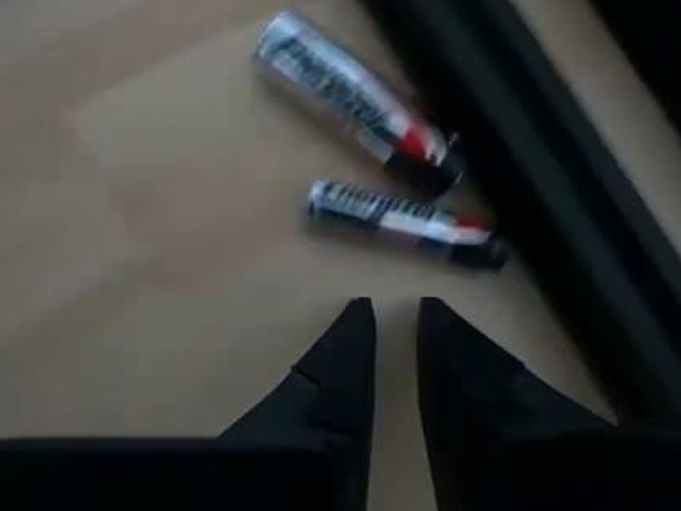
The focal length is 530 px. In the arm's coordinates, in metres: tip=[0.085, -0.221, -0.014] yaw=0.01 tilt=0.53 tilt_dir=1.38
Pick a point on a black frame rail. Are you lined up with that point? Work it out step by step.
Black frame rail: pixel (527, 177)
Where the gripper would land: (386, 318)
Gap right in the picture ≈ 0.026 m
Gap up in the picture ≈ 0.028 m
Picture right, in the arm's axes = (cos(yaw), sin(yaw)) = (cos(0.01), sin(0.01)) = (1.000, 0.010)
Picture up, in the arm's axes = (-sin(yaw), cos(yaw)) = (-0.010, 1.000)
Move = gap right * picture right + gap up * picture up = 0.026 * (1.000, 0.010) + 0.028 * (-0.010, 1.000) = (0.026, 0.028) m
Target = tip + move = (0.085, -0.221) + (0.026, 0.028) = (0.111, -0.193) m
Length of the move = sqrt(0.026^2 + 0.028^2) = 0.038 m
Lined up (within 0.02 m)? 0.038 >= 0.02, so no
